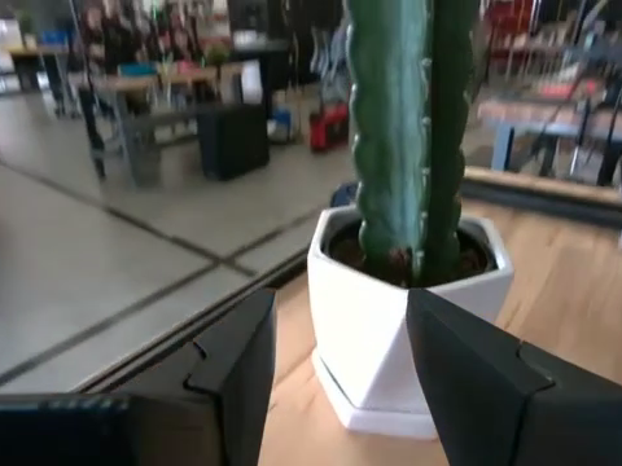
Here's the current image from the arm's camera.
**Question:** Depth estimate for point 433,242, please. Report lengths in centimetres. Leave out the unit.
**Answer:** 26.5

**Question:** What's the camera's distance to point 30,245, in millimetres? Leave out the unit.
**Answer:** 2513

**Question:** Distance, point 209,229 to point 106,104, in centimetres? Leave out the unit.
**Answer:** 154.6

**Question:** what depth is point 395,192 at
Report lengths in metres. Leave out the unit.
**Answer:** 0.262

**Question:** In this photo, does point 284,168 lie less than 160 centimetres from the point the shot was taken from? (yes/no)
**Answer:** no

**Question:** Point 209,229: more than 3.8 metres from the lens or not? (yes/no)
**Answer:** no

